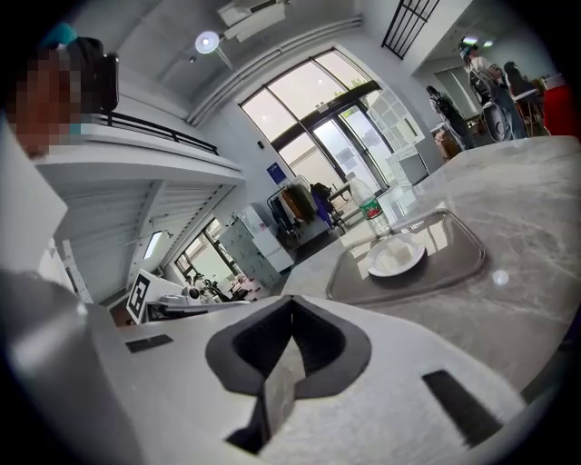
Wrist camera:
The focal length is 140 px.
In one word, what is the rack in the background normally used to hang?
Clothes

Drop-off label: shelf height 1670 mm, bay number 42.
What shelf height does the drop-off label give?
1670 mm

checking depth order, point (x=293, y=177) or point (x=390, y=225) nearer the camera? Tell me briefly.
Point (x=390, y=225) is nearer the lens.

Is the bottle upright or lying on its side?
The bottle is standing upright.

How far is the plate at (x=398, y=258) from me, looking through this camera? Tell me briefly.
About 0.9 feet.

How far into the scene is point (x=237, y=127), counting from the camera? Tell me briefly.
Maybe 9.9 feet.

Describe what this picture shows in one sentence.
A gripper is held at a marbled grey table with a tray, a white dish and a plastic bottle on it, in a bright, high-ceilinged room with people in the background.

